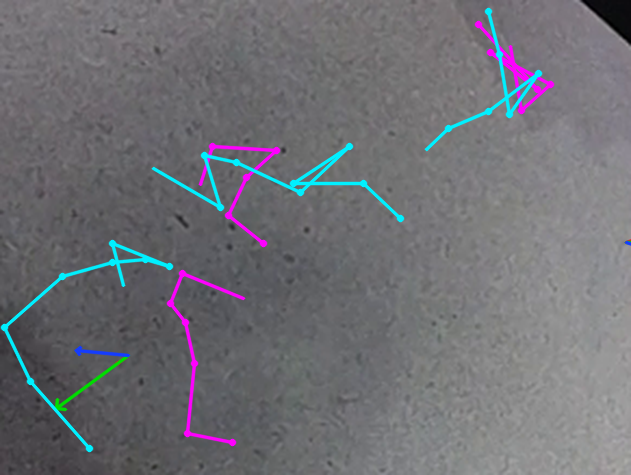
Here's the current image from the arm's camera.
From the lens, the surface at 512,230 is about 17.9 cm away.
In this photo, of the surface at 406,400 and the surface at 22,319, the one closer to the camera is the surface at 22,319.
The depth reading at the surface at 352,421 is 14.0 cm.
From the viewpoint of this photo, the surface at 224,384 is 12.6 cm away.
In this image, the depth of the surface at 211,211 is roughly 13.2 cm.
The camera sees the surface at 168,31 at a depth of 13.4 cm.
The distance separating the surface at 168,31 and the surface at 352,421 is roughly 7.9 cm.
